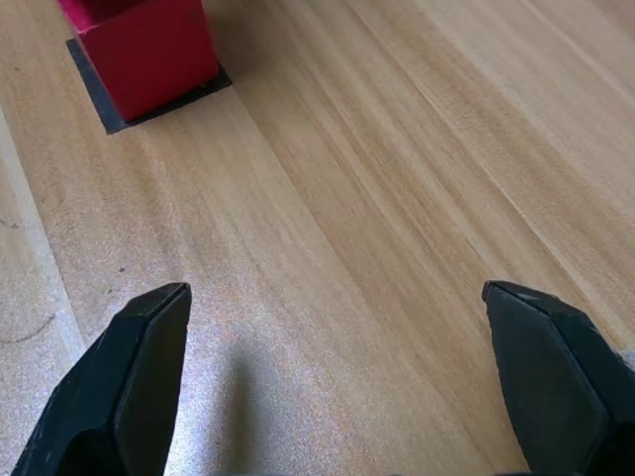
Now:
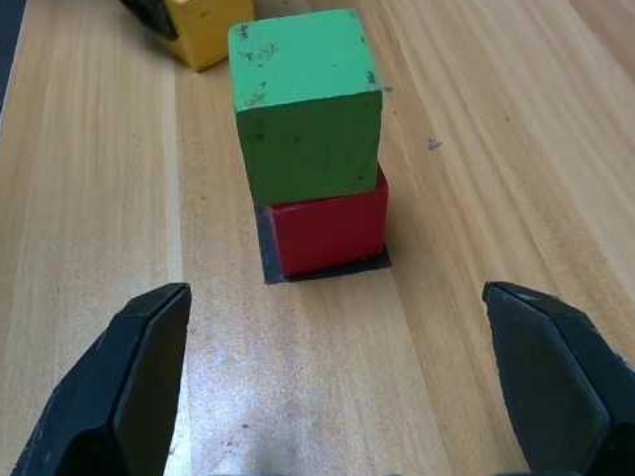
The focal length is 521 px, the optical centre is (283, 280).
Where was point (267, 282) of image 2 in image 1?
[109, 132]
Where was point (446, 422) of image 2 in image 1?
[318, 208]
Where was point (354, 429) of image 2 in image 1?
[232, 240]
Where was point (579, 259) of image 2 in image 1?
[410, 32]
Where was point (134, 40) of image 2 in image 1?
out of view
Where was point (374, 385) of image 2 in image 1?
[241, 196]
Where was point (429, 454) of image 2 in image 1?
[309, 240]
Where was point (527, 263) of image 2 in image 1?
[364, 47]
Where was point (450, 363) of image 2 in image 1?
[310, 156]
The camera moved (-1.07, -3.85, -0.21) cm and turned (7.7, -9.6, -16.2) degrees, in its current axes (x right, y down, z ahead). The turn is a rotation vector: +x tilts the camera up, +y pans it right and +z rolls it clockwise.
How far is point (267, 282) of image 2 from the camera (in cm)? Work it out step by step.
Match in image 1: (109, 132)
Lens distortion: small
With the camera's turn undone = (109, 132) rotated by (-7.7, 9.6, 16.2) degrees = (240, 181)
Parallax in y = 181 − 282 = -101 px
Pixels from centre = 181 − 280 = -99 px
Depth = (focal length × move down − pixels from centre × move ahead) / parallax = (521 × (-3.85) − (-99) × (-0.21)) / (-101) = (-2005.85 − 20.79) / (-101) = -2026.64 / (-101) = 20.1 cm
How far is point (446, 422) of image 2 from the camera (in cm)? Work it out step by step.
Match in image 1: (318, 208)
Lens distortion: small
With the camera's turn undone = (318, 208) rotated by (-7.7, 9.6, 16.2) degrees = (415, 302)
Parallax in y = 302 − 422 = -120 px
Pixels from centre = 302 − 280 = 22 px
Depth = (focal length × move down − pixels from centre × move ahead) / parallax = (521 × (-3.85) − 22 × (-0.21)) / (-120) = (-2005.85 − (-4.62)) / (-120) = -2001.23 / (-120) = 16.7 cm
